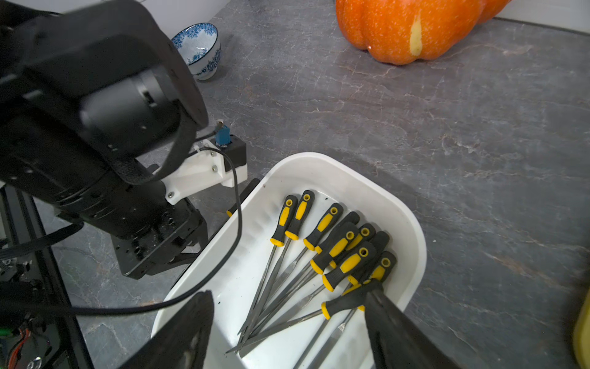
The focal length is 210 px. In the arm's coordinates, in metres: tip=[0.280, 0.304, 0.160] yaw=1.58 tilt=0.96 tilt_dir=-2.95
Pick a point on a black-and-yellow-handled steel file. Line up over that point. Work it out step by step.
Black-and-yellow-handled steel file: pixel (332, 214)
Where the gripper would land: (324, 299)
Offset right in the picture: about 0.018 m
Offset up in the picture: about 0.084 m
Picture right, in the arm's axes = (cos(yaw), sin(yaw)) = (cos(1.58), sin(1.58)) = (-0.009, 1.000)
Picture up, in the arm's axes = (-sin(yaw), cos(yaw)) = (-1.000, -0.009)
Move = offset right * picture right + offset up * picture up = 0.018 * (-0.009, 1.000) + 0.084 * (-1.000, -0.009) = (-0.084, 0.017) m
Target = tip + move = (0.280, 0.304) + (-0.084, 0.017) = (0.196, 0.321) m
Length of the move = sqrt((-0.084)^2 + 0.017^2) = 0.086 m
Lined up to begin with (within 0.02 m)? 0.086 >= 0.02, so no
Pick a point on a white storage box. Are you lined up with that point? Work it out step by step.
White storage box: pixel (310, 171)
Where the gripper would land: (324, 299)
Offset right in the picture: about -0.003 m
Offset up in the picture: about 0.125 m
Picture right, in the arm's axes = (cos(yaw), sin(yaw)) = (cos(1.58), sin(1.58)) = (-0.009, 1.000)
Picture up, in the arm's axes = (-sin(yaw), cos(yaw)) = (-1.000, -0.009)
Move = offset right * picture right + offset up * picture up = -0.003 * (-0.009, 1.000) + 0.125 * (-1.000, -0.009) = (-0.125, -0.004) m
Target = tip + move = (0.280, 0.304) + (-0.125, -0.004) = (0.155, 0.300) m
Length of the move = sqrt((-0.125)^2 + (-0.004)^2) = 0.125 m
Lined up (within 0.02 m)? 0.125 >= 0.02, so no
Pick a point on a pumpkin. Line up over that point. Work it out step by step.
Pumpkin: pixel (404, 31)
Where the gripper would land: (324, 299)
Offset right in the picture: about 0.124 m
Offset up in the picture: about 0.271 m
Picture right, in the arm's axes = (cos(yaw), sin(yaw)) = (cos(1.58), sin(1.58)) = (-0.009, 1.000)
Picture up, in the arm's axes = (-sin(yaw), cos(yaw)) = (-1.000, -0.009)
Move = offset right * picture right + offset up * picture up = 0.124 * (-0.009, 1.000) + 0.271 * (-1.000, -0.009) = (-0.272, 0.122) m
Target = tip + move = (0.280, 0.304) + (-0.272, 0.122) = (0.008, 0.426) m
Length of the move = sqrt((-0.272)^2 + 0.122^2) = 0.298 m
Lined up to begin with (within 0.02 m)? 0.298 >= 0.02, so no
